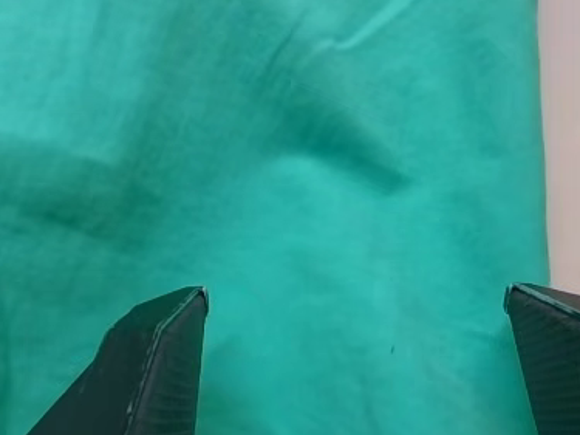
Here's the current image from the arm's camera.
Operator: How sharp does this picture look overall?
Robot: Slightly soft and blurry
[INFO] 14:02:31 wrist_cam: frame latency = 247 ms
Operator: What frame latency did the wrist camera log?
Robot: The wrist camera logged a frame latency of 247 ms.
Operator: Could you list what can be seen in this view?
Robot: Green fabric, two dark gripper fingers, pale surface
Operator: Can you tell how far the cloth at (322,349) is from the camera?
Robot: 10.5cm
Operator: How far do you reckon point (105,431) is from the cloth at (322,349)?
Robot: 5.0cm
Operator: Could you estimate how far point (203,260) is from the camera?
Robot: 10.8cm
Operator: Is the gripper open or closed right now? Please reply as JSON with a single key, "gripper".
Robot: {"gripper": "open"}
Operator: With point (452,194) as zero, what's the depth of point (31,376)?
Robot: -2.3cm
